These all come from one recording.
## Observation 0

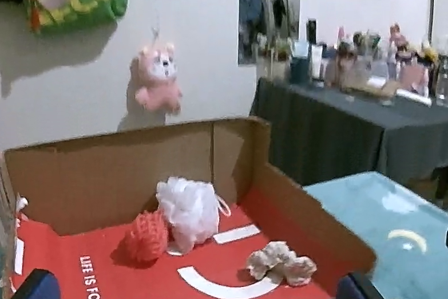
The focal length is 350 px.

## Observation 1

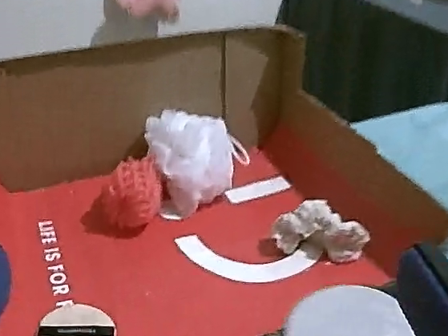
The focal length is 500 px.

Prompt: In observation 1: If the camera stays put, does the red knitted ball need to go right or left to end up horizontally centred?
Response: right

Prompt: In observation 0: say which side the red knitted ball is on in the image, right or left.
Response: left

